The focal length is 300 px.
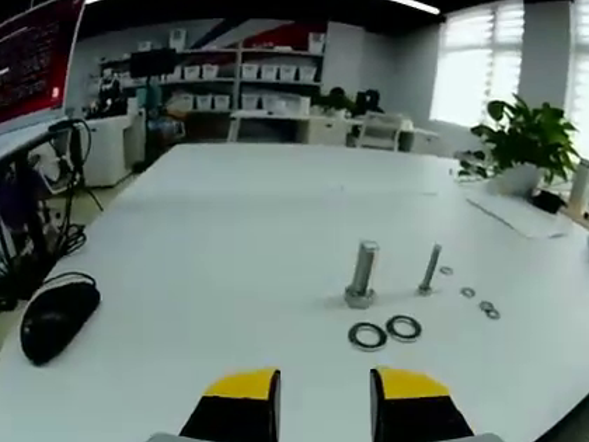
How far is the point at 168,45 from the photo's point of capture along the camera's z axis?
14.294 feet

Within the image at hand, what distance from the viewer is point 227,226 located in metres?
0.44

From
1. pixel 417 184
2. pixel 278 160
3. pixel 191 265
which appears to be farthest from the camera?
pixel 278 160

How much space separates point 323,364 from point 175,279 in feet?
0.62

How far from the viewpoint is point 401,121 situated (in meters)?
3.01

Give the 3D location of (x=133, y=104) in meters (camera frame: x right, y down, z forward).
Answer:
(-2.415, -1.751, 3.722)

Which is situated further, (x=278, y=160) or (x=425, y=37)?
(x=425, y=37)

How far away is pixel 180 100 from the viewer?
14.869 ft

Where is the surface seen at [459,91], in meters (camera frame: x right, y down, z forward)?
(2.203, -1.819, 3.340)

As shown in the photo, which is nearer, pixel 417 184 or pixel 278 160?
pixel 417 184

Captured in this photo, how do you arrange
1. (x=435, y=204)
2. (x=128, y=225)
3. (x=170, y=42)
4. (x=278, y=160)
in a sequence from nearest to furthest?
(x=128, y=225) < (x=435, y=204) < (x=278, y=160) < (x=170, y=42)

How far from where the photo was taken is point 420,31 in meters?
4.16

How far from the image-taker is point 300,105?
10.598 feet

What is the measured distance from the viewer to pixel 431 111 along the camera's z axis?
4.00 meters

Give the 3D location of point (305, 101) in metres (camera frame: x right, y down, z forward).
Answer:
(0.102, -1.371, 3.222)

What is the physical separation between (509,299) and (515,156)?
732mm

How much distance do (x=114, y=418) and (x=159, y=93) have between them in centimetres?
421.2

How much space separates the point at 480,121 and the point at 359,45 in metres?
2.98

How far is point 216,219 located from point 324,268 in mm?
204

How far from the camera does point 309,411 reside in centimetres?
17.7

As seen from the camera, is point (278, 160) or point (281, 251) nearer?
point (281, 251)

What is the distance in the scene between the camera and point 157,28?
13.795ft

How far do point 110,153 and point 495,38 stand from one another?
15.449 ft
